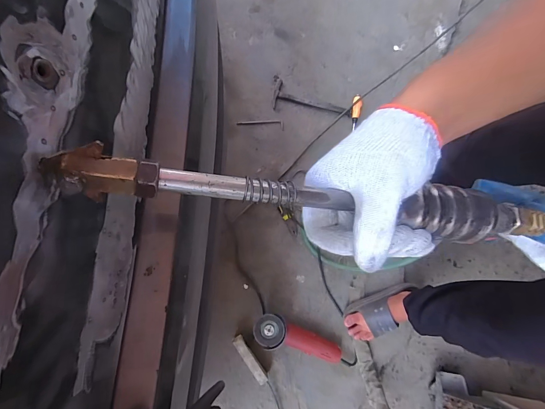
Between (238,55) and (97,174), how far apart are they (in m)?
1.204

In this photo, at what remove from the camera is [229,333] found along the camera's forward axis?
3.344ft

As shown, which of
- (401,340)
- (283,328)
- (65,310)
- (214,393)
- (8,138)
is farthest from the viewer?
(401,340)

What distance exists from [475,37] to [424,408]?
43.14 inches

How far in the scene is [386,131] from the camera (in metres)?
0.226

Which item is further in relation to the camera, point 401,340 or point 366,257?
point 401,340

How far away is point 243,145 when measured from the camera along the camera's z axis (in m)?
1.156

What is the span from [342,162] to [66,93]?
0.192m

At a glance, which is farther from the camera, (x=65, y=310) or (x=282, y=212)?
(x=282, y=212)

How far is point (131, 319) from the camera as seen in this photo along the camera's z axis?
256 mm

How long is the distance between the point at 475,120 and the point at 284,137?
91.4cm

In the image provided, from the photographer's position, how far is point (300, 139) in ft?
3.825

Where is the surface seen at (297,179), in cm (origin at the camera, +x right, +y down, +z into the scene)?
(8.9, -9.1, 114.1)

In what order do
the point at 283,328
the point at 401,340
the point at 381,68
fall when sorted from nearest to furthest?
the point at 283,328, the point at 401,340, the point at 381,68

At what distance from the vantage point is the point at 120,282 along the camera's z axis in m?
0.241

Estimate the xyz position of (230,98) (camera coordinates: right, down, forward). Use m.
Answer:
(-0.158, -0.400, 1.154)

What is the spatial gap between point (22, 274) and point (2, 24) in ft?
0.438

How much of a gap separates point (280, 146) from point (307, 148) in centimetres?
10.0

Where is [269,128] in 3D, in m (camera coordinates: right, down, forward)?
(-0.014, -0.286, 1.166)

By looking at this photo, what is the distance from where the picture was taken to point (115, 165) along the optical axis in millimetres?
176

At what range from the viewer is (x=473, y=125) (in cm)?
28.2

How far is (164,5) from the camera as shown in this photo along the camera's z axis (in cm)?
32.6

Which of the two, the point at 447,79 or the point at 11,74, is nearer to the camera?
the point at 11,74
